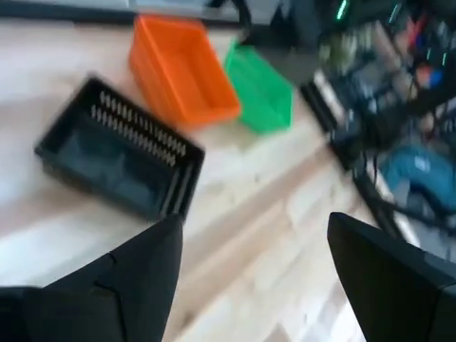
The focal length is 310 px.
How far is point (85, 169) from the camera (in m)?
0.337
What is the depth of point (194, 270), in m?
0.384
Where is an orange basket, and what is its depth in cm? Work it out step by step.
Location: (180, 77)
Edges: (140, 88), (215, 53)
Size in pixels = sqrt((215 - 140)^2 + (88 - 53)^2) = 83 px
Actual size ≈ 12.8 cm
Depth = focal length * actual size / size in pixels = 310 * 12.8 / 83 = 47.8 cm
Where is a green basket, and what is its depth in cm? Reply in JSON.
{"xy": [272, 90], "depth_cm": 61.4}
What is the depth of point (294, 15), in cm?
33.8
